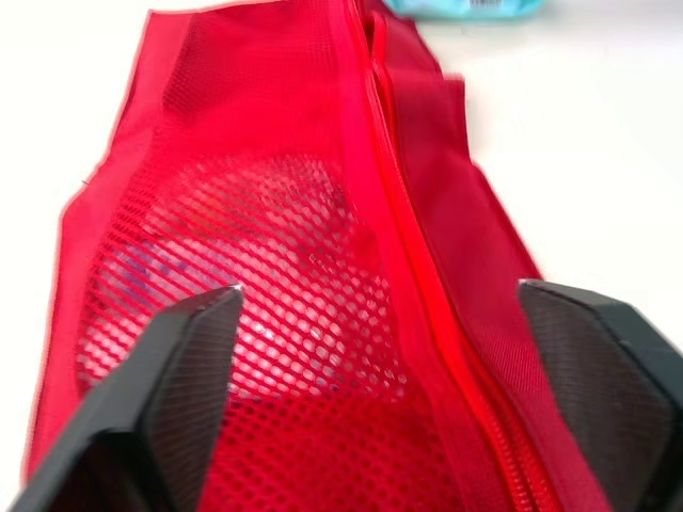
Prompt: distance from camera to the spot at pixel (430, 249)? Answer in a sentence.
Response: The spot at pixel (430, 249) is at a depth of 5.5 inches.

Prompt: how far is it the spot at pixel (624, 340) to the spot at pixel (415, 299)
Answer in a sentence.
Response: The real-world distance between the spot at pixel (624, 340) and the spot at pixel (415, 299) is approximately 2.6 inches.

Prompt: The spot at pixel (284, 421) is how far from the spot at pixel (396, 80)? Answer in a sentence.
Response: The distance of the spot at pixel (396, 80) from the spot at pixel (284, 421) is about 5.6 inches.

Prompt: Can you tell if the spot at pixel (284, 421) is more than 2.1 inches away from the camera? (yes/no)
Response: yes

